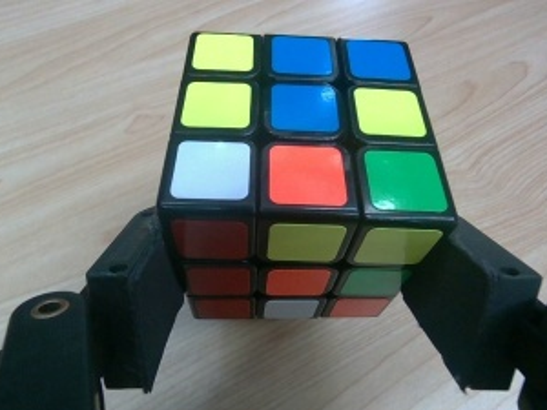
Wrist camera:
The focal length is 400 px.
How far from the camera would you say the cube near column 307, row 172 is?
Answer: 8.0 centimetres
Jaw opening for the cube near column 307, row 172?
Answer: 5.7 centimetres
